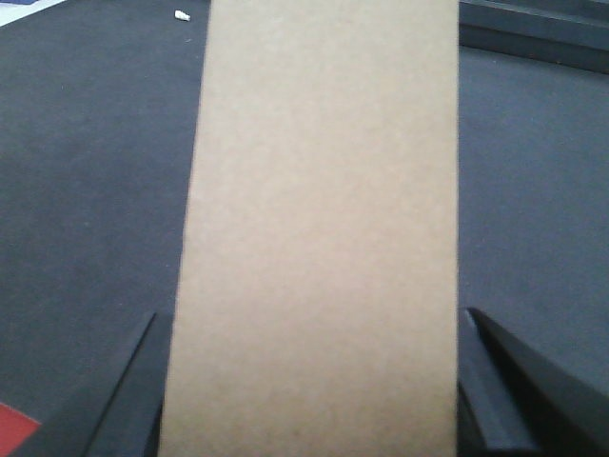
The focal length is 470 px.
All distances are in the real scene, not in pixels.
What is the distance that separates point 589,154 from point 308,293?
71.2 cm

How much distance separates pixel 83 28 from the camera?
0.968 meters

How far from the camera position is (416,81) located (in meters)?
0.087

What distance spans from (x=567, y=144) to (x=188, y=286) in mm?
728

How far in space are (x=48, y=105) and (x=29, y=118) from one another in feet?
0.134

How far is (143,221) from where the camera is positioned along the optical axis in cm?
53.6

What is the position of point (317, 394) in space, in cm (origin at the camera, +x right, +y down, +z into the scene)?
(0.2, 2.9, 7.6)

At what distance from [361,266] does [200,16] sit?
1.068 m

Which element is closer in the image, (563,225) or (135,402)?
(135,402)

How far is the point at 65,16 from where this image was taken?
1.020m

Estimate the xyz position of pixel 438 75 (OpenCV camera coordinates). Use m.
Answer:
(0.024, -0.025, 0.087)

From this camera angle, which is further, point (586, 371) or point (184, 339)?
point (586, 371)

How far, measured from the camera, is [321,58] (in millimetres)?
87

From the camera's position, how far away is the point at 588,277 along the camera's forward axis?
1.614 feet

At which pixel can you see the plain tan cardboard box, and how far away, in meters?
(319, 229), 0.080 meters

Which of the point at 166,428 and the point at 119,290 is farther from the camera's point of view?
the point at 119,290

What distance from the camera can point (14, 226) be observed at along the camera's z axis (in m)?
0.526

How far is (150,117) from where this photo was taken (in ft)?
2.305
